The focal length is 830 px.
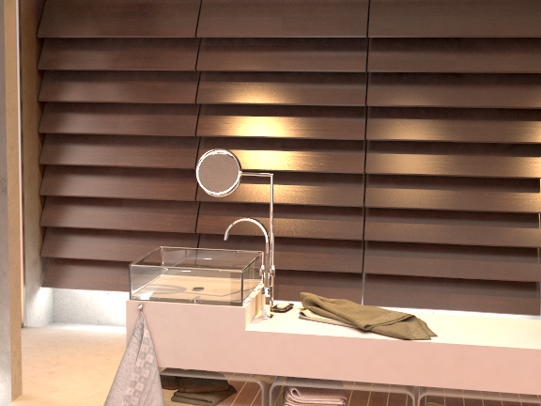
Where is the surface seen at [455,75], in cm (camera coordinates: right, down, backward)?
(103, -71, -458)

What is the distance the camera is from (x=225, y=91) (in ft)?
15.7

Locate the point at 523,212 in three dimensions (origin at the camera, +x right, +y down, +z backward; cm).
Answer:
(138, 5, -454)

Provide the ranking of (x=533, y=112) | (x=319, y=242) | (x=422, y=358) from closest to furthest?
(x=422, y=358), (x=533, y=112), (x=319, y=242)

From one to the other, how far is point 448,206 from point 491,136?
45 cm

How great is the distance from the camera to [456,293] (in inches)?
185

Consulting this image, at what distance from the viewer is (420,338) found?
2757 millimetres

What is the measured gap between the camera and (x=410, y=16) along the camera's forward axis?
14.9ft

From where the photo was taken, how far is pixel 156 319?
2911mm

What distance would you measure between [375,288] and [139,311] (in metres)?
2.15

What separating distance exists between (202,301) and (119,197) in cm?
223

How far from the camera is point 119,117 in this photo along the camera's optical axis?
16.2 ft

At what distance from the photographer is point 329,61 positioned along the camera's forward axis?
15.2 ft

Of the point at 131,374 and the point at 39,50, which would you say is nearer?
the point at 131,374

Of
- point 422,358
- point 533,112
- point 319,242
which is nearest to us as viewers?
point 422,358

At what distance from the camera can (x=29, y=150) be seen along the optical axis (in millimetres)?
4927

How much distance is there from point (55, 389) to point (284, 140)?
185 centimetres

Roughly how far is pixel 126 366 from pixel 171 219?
213 cm

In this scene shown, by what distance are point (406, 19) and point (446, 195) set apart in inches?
39.4

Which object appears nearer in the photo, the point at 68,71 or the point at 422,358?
the point at 422,358

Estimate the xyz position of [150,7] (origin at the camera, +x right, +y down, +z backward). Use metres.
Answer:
(-0.71, -1.16, -4.87)

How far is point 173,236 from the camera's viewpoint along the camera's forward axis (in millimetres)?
5013

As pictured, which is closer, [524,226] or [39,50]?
[524,226]
